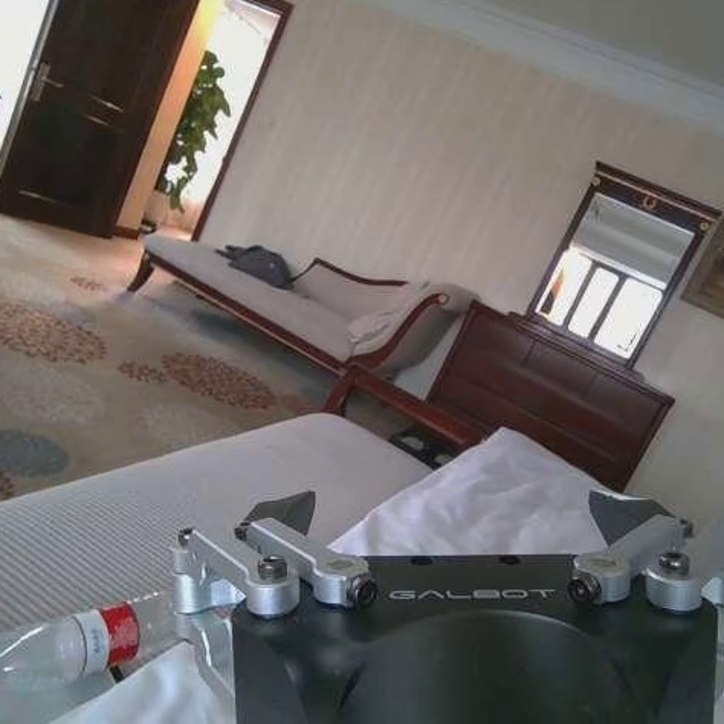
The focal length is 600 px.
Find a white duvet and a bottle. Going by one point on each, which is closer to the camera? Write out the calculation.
White duvet: pixel (507, 498), depth ~ 124.5 cm
Bottle: pixel (67, 648), depth ~ 59.6 cm
Depths: 59.6 < 124.5
Answer: bottle
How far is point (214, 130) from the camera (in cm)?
511.8
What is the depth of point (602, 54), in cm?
342.1
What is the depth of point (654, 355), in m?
3.465
